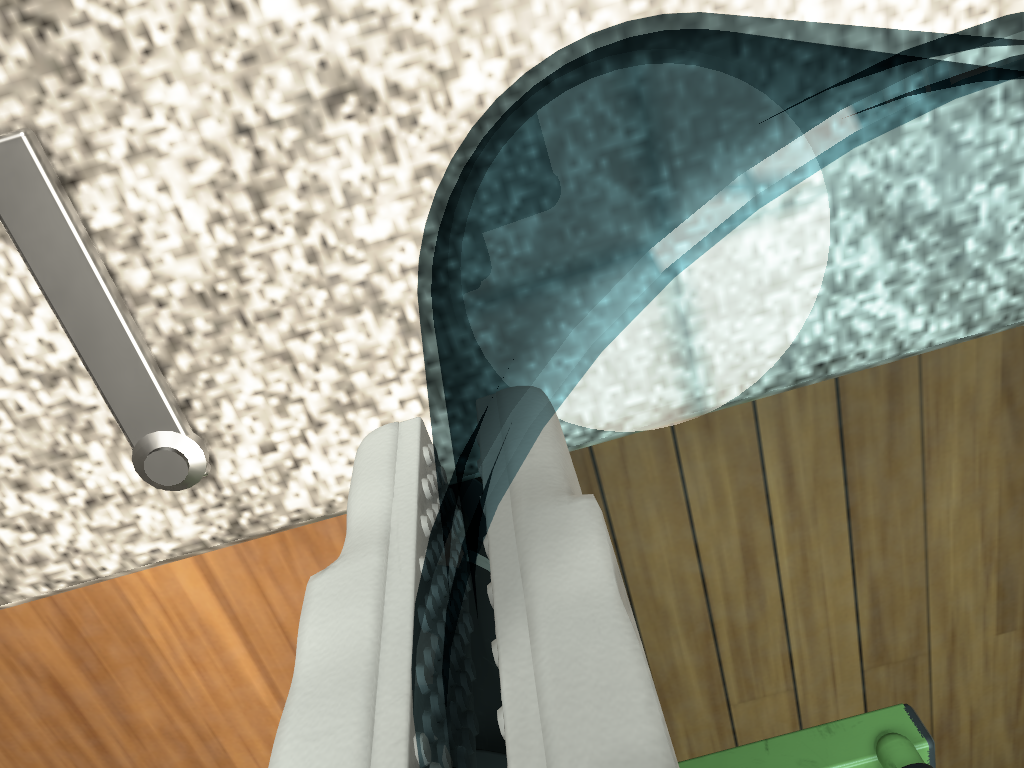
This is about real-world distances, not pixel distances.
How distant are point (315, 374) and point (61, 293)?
7.9 centimetres

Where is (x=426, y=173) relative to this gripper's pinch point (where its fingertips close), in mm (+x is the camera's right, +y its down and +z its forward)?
(-18, -68, 105)

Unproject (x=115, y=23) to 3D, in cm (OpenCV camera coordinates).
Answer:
(-10.6, -9.7, 22.5)

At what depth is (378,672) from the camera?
81 mm

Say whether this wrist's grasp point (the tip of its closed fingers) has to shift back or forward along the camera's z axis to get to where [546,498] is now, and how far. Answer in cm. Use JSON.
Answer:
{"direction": "back", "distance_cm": 5.0}

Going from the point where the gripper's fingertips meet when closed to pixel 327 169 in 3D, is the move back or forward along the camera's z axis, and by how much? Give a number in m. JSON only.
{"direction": "forward", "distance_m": 0.102}

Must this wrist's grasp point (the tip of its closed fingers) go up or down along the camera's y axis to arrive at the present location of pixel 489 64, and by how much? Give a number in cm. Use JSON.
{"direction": "up", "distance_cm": 9.6}

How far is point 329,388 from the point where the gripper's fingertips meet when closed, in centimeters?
14.5

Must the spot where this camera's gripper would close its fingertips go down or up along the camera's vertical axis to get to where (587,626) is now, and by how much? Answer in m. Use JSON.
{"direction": "down", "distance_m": 0.018}

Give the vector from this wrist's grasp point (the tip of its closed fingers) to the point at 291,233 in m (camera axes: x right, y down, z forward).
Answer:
(-0.059, -0.051, 0.109)

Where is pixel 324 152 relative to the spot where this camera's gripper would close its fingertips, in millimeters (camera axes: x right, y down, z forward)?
(-47, -73, 99)

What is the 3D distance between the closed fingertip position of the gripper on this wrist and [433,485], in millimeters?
32

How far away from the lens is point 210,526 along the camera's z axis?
30.1 cm

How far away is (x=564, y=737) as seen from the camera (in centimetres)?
6.7

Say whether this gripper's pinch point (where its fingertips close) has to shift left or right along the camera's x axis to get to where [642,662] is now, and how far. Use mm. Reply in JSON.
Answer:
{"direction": "right", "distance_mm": 19}

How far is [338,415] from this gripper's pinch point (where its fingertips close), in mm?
149

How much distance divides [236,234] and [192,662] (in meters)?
1.48

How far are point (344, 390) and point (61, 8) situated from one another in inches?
5.26

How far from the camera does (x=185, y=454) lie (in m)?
0.28

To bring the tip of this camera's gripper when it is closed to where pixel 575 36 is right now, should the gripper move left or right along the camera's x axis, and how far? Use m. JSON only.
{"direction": "right", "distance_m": 0.026}
